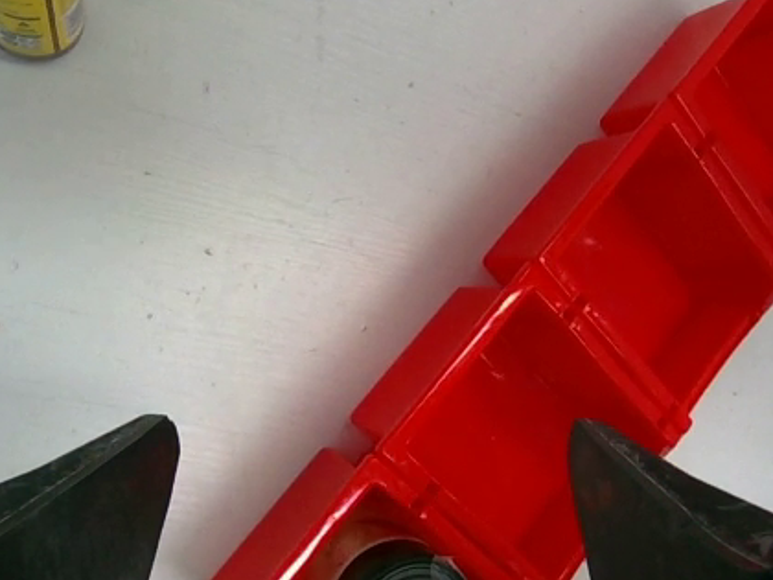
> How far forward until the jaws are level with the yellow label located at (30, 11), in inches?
Approximately 7.3 inches.
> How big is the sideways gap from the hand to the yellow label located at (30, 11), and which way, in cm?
Best guess: 13.2 centimeters left.
